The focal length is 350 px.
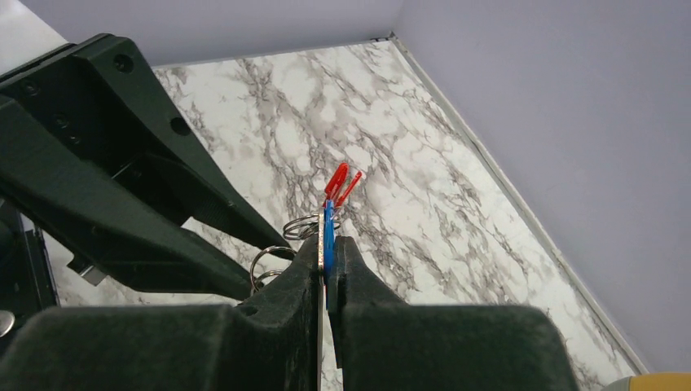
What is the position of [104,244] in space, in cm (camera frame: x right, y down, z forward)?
(-10.2, 2.0, 14.7)

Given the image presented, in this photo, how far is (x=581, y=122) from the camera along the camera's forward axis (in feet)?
1.891

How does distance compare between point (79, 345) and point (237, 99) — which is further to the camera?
point (237, 99)

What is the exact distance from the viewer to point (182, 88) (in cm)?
57.8

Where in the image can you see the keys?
(327, 220)

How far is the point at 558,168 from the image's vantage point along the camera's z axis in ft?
2.073

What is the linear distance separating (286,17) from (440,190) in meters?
0.441

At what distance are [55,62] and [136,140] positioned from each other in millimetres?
41

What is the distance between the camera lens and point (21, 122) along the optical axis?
4.78 inches

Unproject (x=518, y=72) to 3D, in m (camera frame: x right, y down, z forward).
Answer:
(0.310, -0.228, 0.638)

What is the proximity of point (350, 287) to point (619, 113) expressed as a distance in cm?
61.9

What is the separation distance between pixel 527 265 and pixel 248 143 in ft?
1.721

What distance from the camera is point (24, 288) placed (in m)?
0.383

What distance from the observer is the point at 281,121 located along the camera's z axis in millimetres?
607

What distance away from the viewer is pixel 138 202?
14.2 centimetres

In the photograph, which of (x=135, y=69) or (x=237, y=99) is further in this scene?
(x=237, y=99)

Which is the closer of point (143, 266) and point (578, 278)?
point (143, 266)

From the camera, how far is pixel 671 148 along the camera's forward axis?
1.607ft
